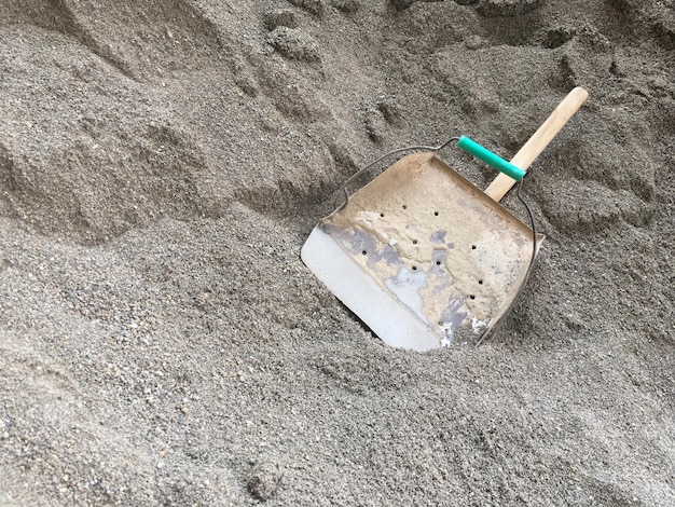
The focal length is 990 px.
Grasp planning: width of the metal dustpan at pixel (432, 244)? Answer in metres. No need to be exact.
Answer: 0.28 m.
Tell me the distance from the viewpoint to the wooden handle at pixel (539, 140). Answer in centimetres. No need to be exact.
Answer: 147 cm.
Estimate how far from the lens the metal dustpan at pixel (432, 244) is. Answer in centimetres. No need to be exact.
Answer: 145 cm.
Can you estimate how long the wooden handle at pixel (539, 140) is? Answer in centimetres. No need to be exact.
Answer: 21 cm.
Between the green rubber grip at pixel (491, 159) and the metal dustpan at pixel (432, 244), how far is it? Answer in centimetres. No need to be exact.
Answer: 15 cm.
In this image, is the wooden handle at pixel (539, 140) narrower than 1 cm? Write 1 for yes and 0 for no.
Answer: 0
